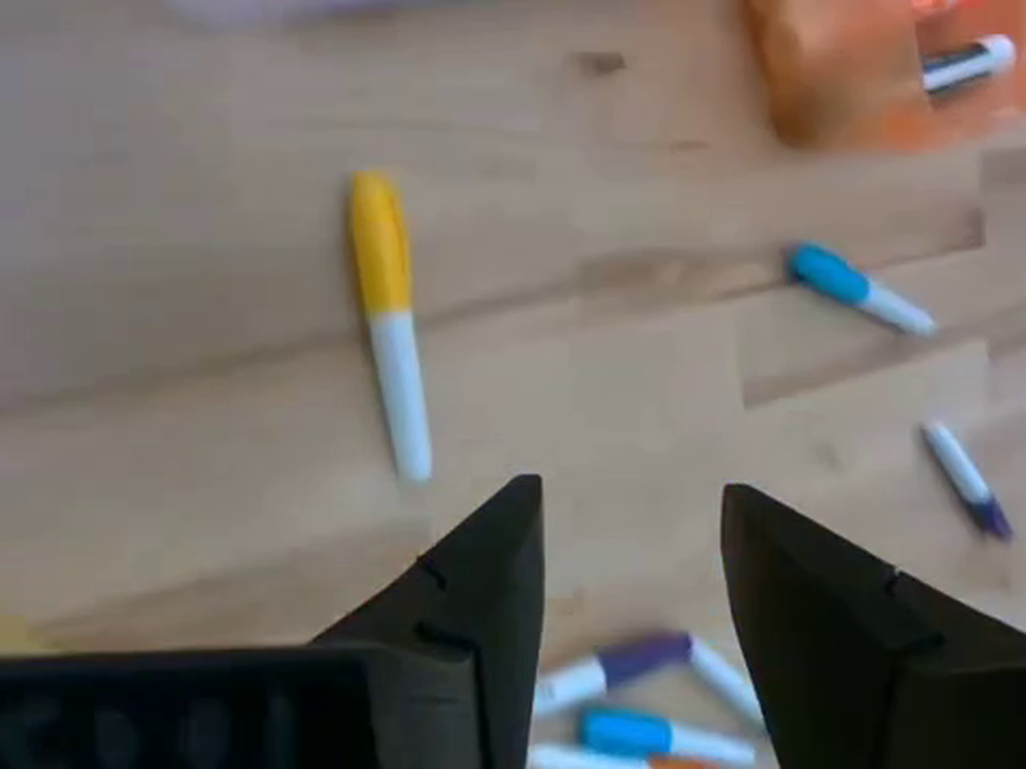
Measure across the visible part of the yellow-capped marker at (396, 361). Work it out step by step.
Actual size ≈ 8.8 cm
Opposite edges: (370, 174), (414, 481)
Size in the image = √((414 - 370)² + (481 - 174)²) = 310 px
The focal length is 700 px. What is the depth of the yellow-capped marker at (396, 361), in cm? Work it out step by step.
Depth = focal length × actual size / size in the image = 700 × 8.8 / 310 = 19.9 cm
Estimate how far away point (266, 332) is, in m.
0.187
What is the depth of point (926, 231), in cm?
31.0
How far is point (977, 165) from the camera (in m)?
0.323
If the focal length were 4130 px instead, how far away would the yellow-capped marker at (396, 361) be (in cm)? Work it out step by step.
Depth = focal length × actual size / size in the image = 4130 × 8.8 / 310 = 117.2 cm
